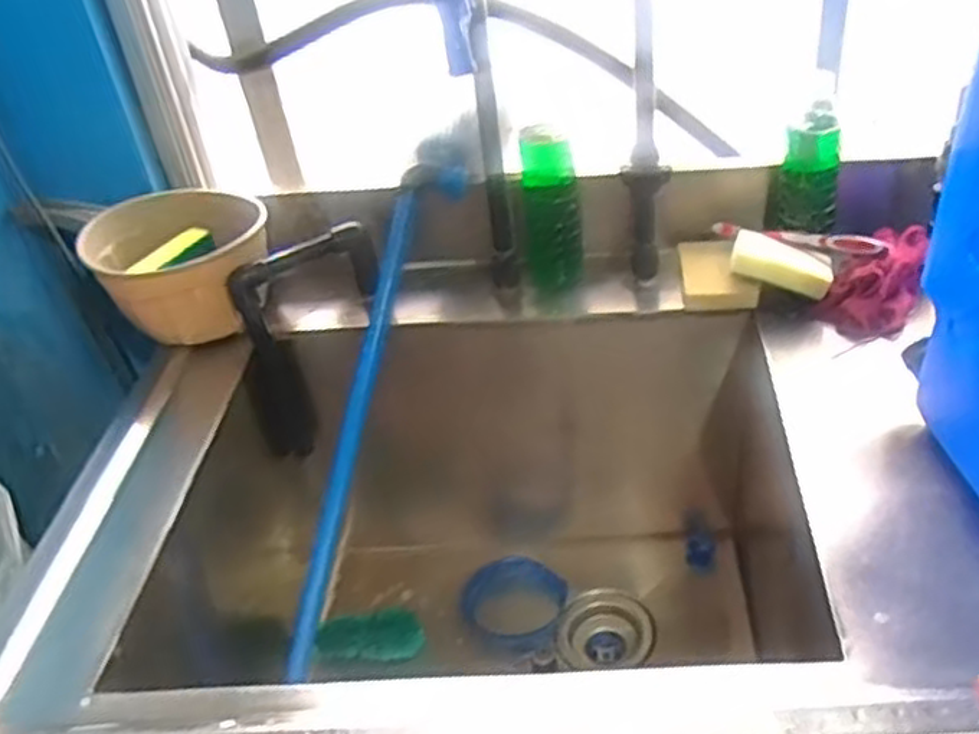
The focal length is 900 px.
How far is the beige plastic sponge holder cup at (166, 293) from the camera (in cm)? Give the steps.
Edge pixels: (75, 252), (268, 252)
Actual size ~ 19.7 cm
Size in the image = 268 - 75 = 193 px
Depth = focal length * actual size / size in the image = 900 * 19.7 / 193 = 91.9 cm
